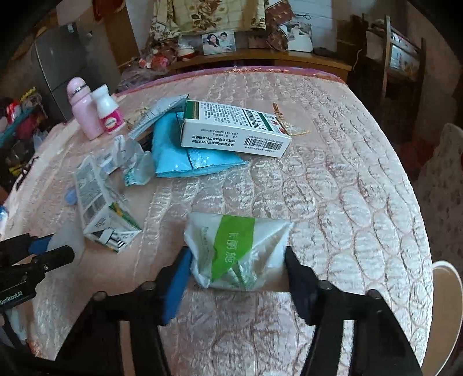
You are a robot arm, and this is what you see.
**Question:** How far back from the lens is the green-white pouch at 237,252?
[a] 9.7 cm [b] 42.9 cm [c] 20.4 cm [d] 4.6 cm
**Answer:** [a] 9.7 cm

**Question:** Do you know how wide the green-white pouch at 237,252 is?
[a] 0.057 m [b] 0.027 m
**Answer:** [a] 0.057 m

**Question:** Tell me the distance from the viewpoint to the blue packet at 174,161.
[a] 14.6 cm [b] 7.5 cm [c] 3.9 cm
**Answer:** [a] 14.6 cm

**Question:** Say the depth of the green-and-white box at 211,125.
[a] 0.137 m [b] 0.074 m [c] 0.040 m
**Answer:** [a] 0.137 m

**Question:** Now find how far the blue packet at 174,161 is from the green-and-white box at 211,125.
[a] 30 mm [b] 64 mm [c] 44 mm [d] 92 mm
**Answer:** [c] 44 mm

